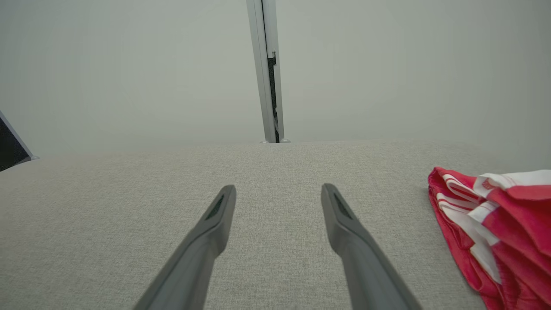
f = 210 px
Of the surface at column 321, row 257 and the surface at column 500, row 57, the camera is farther from the surface at column 500, row 57.
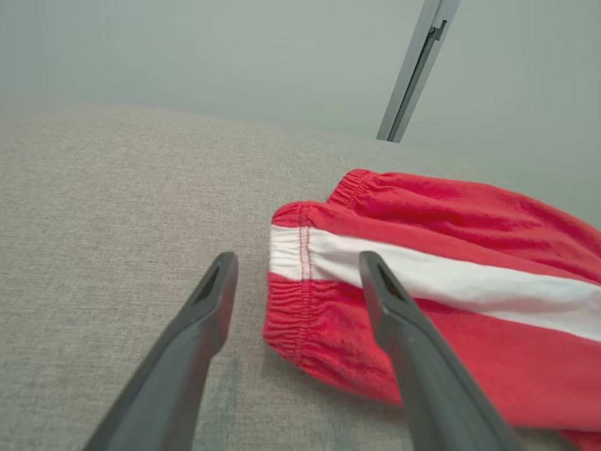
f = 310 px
Of the surface at column 84, row 230 and the surface at column 185, row 140, the camera is farther from the surface at column 185, row 140.
